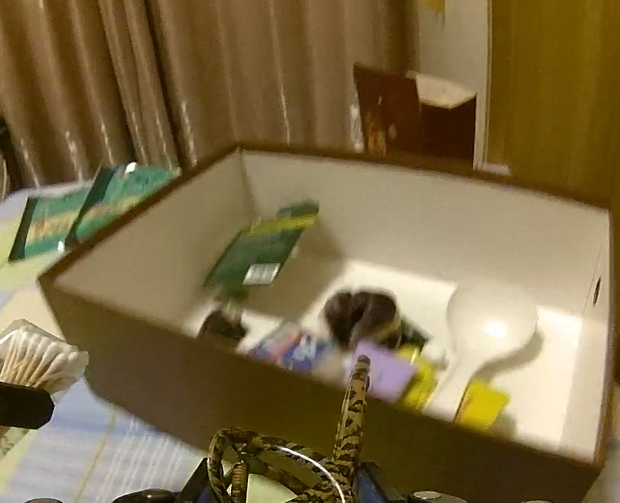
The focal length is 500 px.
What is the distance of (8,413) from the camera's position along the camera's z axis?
0.563 ft

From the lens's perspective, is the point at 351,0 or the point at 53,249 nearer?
the point at 53,249

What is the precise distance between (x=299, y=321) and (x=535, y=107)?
45.6cm

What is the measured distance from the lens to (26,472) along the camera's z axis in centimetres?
30.7

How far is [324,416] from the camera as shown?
8.65 inches

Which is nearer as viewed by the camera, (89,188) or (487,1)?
(487,1)

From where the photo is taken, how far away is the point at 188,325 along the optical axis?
433 mm

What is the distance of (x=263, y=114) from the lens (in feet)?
5.04

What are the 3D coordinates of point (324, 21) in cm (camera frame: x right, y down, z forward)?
(4.7, -66.2, 134.1)

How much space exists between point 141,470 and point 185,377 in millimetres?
101

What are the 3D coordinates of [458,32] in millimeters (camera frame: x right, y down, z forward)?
(252, -387, 792)

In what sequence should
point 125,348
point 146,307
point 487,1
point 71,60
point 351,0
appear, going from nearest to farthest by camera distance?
point 125,348, point 146,307, point 487,1, point 351,0, point 71,60

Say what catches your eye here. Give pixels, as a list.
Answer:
- leopard-print hair clip (290,489)

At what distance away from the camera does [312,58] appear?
1413mm

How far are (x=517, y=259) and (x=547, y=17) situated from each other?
1.245 feet

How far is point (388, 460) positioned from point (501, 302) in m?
0.21

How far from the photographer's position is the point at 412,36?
1.39m

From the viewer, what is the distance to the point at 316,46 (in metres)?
1.39
